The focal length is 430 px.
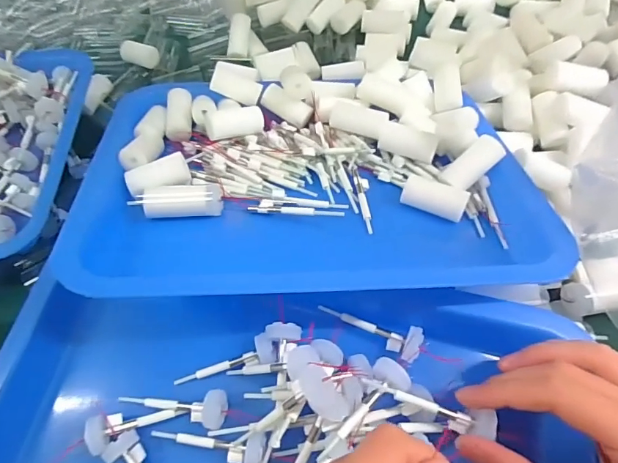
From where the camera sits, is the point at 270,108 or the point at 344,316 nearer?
the point at 344,316

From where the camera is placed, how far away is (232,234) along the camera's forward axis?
0.275 m

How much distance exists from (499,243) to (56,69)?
0.395 m

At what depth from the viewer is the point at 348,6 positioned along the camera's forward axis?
42.9 centimetres

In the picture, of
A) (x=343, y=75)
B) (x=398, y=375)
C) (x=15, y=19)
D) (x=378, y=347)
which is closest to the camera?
(x=398, y=375)

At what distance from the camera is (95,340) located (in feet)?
0.937

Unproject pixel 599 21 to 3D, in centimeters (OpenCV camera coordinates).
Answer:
(26.0, -18.9, 40.7)

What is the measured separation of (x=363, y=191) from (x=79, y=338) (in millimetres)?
217

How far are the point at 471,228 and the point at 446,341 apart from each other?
76 millimetres

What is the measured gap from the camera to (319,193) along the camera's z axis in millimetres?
301

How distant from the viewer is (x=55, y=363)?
0.864 ft

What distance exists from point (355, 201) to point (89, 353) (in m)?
0.212

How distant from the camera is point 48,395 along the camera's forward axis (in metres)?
0.260

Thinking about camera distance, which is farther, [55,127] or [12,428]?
[55,127]

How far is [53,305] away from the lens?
0.256 m

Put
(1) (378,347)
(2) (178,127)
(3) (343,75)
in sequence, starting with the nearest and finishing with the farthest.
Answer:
(1) (378,347)
(2) (178,127)
(3) (343,75)

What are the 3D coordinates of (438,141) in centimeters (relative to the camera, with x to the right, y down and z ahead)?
(8.8, -6.3, 30.4)

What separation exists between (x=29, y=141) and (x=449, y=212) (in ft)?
1.101

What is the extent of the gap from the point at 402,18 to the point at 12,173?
0.381 m

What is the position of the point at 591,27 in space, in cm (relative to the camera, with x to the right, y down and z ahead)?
(25.2, -18.3, 40.4)

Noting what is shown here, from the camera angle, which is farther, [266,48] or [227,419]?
[266,48]

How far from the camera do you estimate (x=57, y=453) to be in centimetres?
26.2

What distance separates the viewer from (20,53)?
1.244 feet
